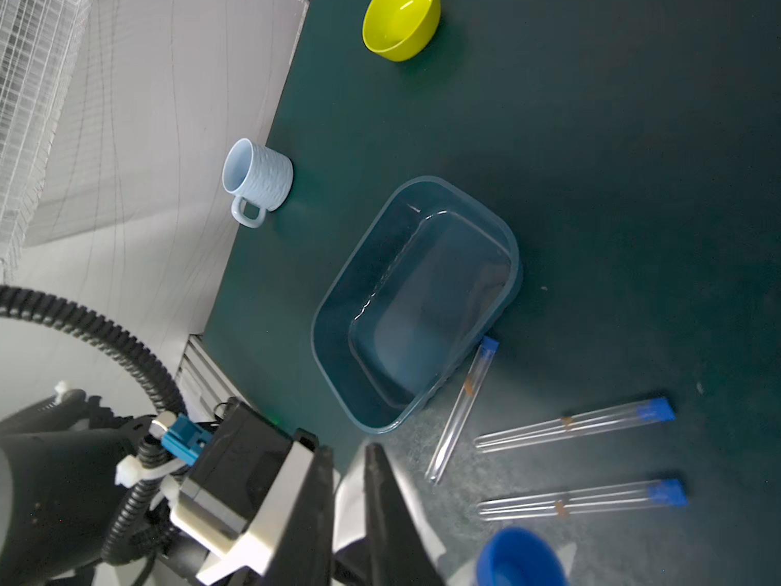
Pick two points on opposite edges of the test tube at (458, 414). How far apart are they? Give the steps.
Physical span ≈ 15.8 cm
Opposite edges: (429, 482), (492, 338)
Span in pixels = sqrt((492 - 429)^2 + (482 - 338)^2) = 157 px
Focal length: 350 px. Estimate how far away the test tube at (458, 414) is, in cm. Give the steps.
Distance = focal length * physical span / span in pixels = 350 * 15.8 / 157 = 35.2 cm
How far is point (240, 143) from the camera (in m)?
0.591
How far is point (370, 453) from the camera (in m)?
0.096
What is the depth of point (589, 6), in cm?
35.8
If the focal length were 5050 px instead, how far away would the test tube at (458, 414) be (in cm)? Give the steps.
Distance = focal length * physical span / span in pixels = 5050 * 15.8 / 157 = 508.2 cm
